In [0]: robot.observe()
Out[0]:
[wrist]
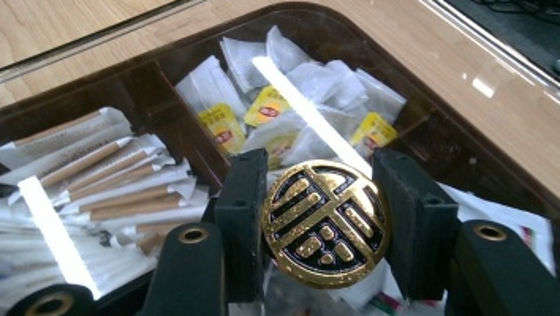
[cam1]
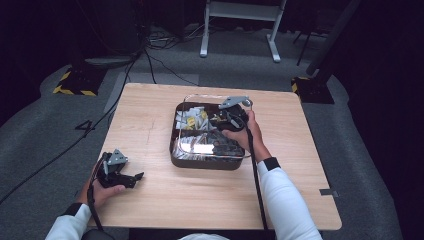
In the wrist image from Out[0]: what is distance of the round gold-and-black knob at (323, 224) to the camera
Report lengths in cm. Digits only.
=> 8.6
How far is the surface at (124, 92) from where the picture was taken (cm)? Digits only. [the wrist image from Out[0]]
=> 21.1
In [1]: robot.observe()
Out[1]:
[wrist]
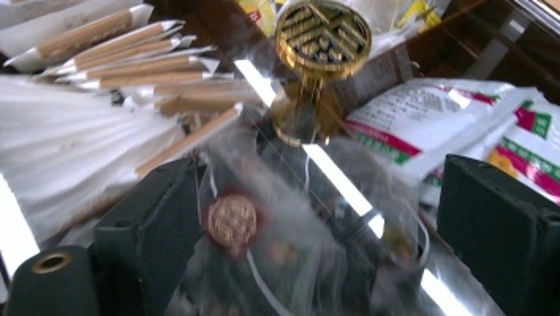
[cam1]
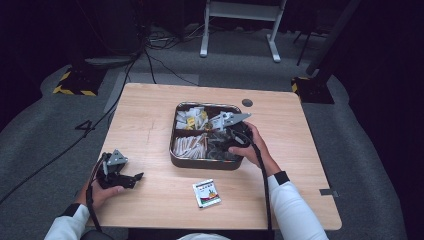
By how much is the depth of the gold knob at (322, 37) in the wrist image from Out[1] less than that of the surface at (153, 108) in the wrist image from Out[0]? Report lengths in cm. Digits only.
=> 12.2
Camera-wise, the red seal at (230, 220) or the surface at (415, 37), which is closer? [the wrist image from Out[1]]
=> red seal at (230, 220)
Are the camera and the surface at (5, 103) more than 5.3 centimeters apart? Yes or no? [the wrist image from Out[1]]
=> Yes
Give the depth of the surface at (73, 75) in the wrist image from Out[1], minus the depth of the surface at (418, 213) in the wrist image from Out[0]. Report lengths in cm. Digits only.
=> 7.8
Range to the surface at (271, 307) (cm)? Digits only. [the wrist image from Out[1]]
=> 10.1
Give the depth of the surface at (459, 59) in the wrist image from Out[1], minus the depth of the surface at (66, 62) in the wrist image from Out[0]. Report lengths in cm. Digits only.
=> -7.0
